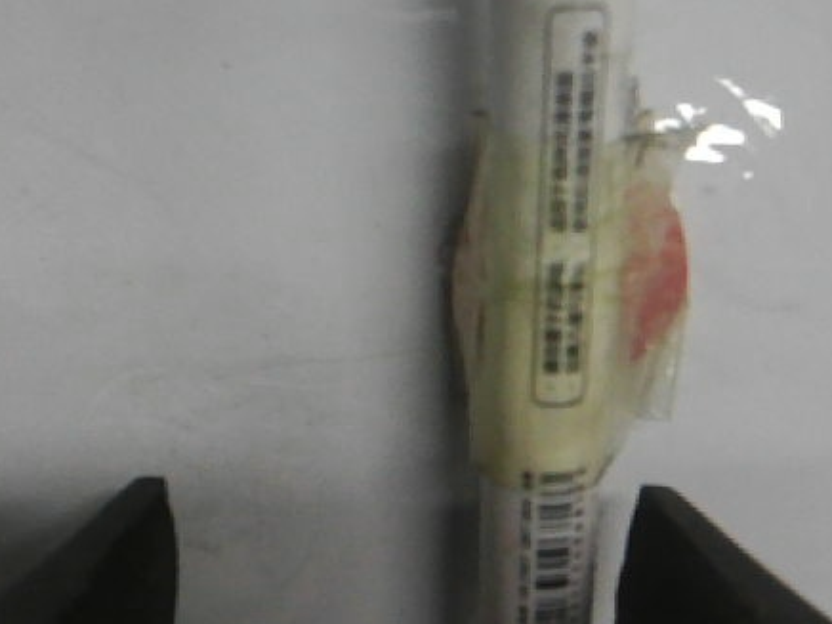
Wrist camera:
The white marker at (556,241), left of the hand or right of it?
right
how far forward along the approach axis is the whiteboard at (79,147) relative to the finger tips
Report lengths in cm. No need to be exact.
2 centimeters
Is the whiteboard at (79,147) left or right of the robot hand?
left
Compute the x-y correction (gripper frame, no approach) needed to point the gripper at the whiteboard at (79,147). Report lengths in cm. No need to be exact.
left by 4 centimeters, up by 5 centimeters
